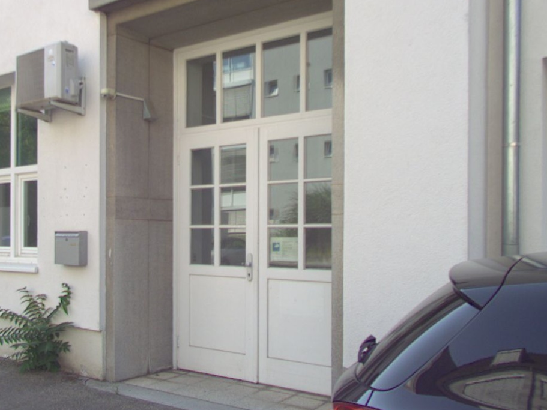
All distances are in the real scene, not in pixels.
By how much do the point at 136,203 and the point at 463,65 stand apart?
306 cm

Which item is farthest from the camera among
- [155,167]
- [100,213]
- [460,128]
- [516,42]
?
[155,167]

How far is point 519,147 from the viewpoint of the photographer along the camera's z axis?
4.23m

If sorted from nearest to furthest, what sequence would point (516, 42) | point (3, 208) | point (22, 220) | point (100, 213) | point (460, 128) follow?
1. point (460, 128)
2. point (516, 42)
3. point (100, 213)
4. point (22, 220)
5. point (3, 208)

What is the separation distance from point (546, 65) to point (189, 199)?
3136 mm

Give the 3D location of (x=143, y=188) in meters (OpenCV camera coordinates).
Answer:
(-1.26, -0.16, 5.69)

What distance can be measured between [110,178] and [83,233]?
572mm

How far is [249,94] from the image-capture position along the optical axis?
7.91 meters

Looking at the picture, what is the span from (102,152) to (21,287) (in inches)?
69.8

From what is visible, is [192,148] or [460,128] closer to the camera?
[460,128]

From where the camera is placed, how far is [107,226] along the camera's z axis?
5.45 m

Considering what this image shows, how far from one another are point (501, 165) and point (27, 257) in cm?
478

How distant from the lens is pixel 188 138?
598 cm

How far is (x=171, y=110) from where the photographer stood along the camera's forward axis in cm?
603

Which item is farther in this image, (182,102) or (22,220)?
(22,220)

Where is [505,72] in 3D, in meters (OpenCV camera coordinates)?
(1.49, -0.85, 4.39)

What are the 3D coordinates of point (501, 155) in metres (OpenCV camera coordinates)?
(1.46, -0.32, 4.38)

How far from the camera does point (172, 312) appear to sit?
233 inches

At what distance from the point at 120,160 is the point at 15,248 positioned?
205cm

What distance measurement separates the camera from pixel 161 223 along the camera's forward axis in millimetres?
5891

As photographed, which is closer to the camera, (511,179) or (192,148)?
(511,179)

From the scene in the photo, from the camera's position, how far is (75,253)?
17.7ft

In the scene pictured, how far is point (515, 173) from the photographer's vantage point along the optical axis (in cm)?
430
